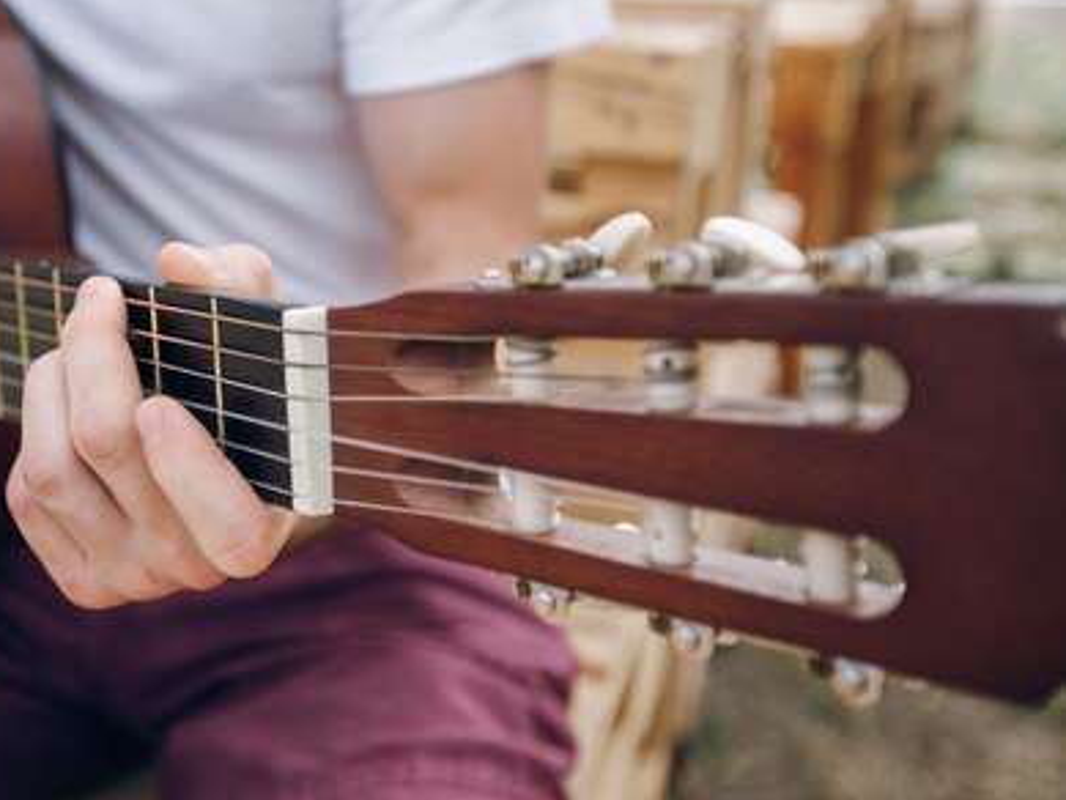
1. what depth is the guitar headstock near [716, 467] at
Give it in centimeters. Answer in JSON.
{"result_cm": 61.3}
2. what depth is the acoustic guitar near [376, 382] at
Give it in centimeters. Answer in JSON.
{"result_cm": 68.6}
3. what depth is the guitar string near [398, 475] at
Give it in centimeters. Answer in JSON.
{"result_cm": 68.8}
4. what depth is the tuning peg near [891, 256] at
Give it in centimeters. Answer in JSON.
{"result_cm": 57.5}
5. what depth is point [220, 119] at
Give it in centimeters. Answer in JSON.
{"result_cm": 98.6}
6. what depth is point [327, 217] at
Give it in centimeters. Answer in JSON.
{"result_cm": 98.7}
